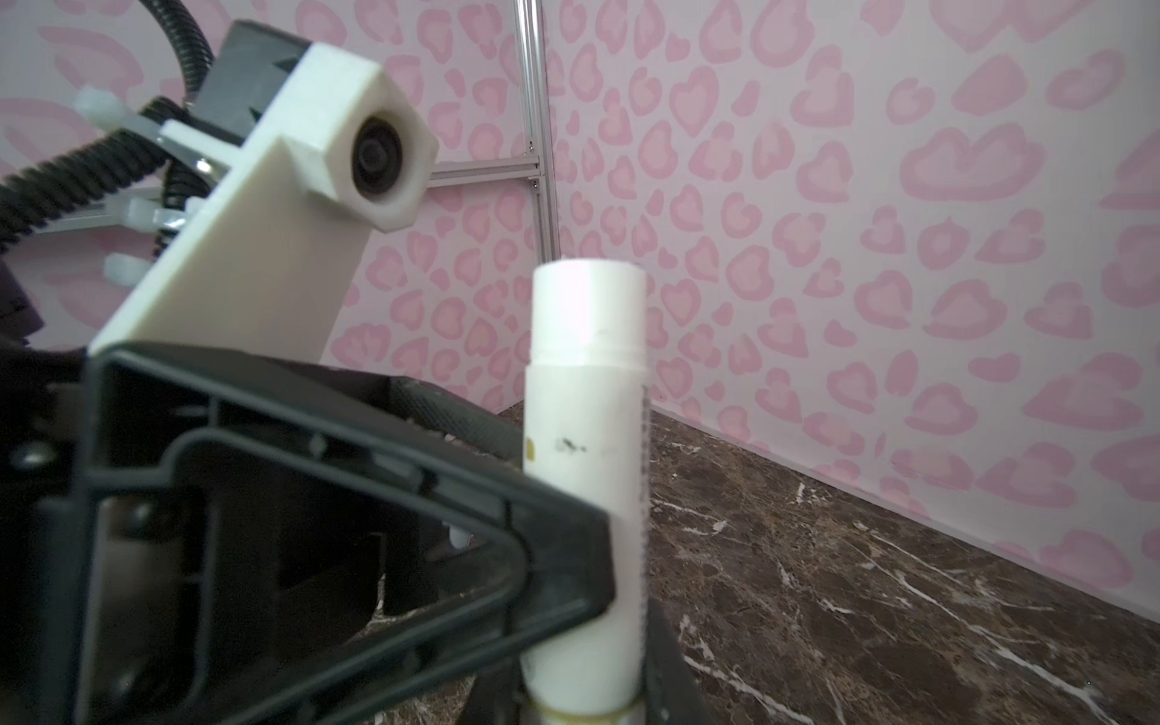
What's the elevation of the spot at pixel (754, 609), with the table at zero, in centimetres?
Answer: It's 0.0 cm up.
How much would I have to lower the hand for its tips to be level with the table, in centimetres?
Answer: I'd estimate 31.2 cm.
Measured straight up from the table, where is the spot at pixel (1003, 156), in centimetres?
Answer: Its height is 37.1 cm.
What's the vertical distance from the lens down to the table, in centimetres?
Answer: It's 39.9 cm up.
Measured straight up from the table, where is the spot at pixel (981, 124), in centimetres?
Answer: Its height is 39.7 cm.
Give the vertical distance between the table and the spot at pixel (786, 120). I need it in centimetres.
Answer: It's 41.7 cm up.
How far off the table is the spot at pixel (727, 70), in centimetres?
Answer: It's 47.6 cm up.
